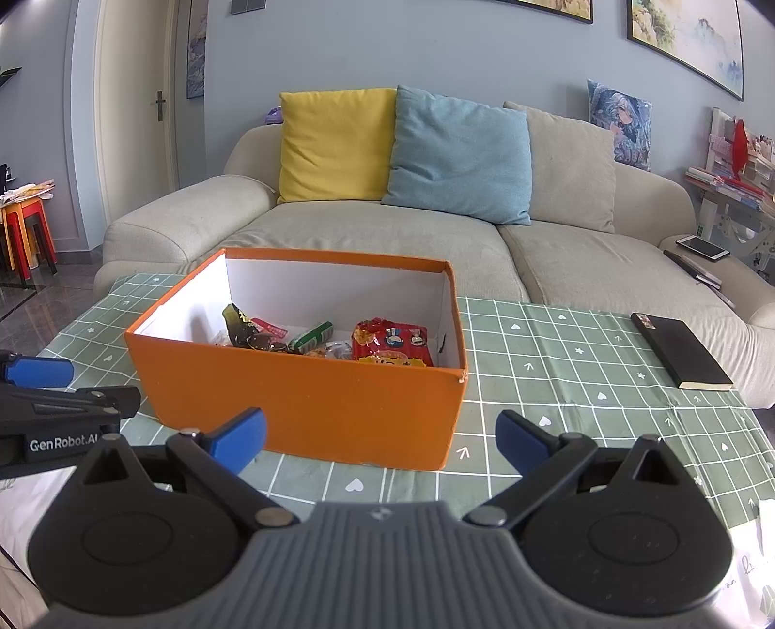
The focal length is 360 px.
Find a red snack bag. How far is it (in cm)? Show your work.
Location: (386, 341)
Opposite edges: (352, 338), (427, 344)
Apparent size = sqrt((427 - 352)**2 + (344 - 338)**2) = 75 px
Actual size ~ 7.5 cm
Depth = focal length * actual size / apparent size = 360 * 7.5 / 75 = 36.0 cm
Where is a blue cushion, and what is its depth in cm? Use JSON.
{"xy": [461, 156], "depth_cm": 96.1}
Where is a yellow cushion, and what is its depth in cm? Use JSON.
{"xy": [337, 136], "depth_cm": 103.6}
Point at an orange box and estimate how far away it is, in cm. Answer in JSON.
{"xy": [345, 411], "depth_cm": 27.1}
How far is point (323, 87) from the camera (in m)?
1.22
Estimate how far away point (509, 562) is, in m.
0.04
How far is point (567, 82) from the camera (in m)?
1.08
